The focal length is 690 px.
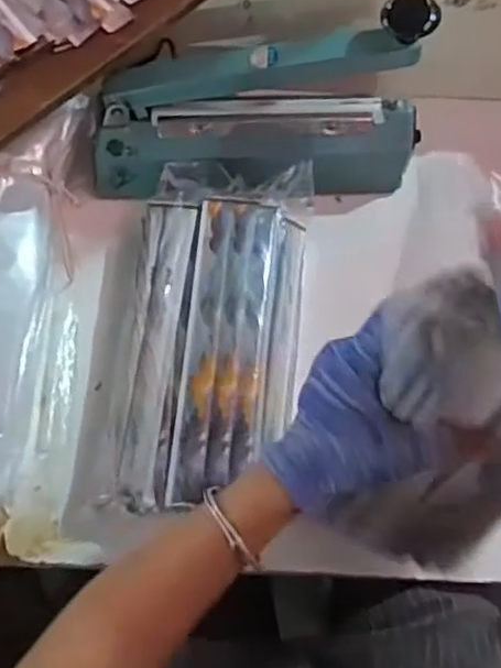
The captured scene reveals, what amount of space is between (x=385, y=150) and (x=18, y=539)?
1.595ft

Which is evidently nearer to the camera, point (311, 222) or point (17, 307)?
point (17, 307)

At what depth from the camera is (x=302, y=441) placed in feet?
1.288

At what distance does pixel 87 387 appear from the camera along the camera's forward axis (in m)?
0.614

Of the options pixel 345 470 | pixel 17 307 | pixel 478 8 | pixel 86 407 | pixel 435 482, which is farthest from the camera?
pixel 478 8

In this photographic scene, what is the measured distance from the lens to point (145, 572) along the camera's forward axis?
0.413 meters

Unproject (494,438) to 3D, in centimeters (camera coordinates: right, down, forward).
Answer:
(13.7, 5.9, 39.8)

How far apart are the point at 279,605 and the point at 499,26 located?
2.374ft

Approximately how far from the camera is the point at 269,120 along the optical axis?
63.9cm

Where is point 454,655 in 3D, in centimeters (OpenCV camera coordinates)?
(16.9, 26.8, 58.4)

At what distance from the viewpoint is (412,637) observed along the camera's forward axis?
58.7 cm

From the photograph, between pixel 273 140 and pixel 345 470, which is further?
pixel 273 140

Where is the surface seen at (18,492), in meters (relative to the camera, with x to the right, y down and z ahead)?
(-0.199, 0.136, 0.574)

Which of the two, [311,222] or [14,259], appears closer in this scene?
[14,259]

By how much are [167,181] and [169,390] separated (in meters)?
0.206

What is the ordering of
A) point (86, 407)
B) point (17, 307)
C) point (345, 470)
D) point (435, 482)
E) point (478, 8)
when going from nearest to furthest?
point (345, 470), point (435, 482), point (17, 307), point (86, 407), point (478, 8)

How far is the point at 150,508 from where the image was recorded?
0.546 metres

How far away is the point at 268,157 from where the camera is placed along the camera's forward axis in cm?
64.6

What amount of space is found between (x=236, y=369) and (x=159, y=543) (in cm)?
18.5

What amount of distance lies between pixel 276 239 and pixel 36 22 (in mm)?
267

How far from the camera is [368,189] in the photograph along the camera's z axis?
674 mm

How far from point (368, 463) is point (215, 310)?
24.5 cm

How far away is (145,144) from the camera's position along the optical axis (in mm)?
629
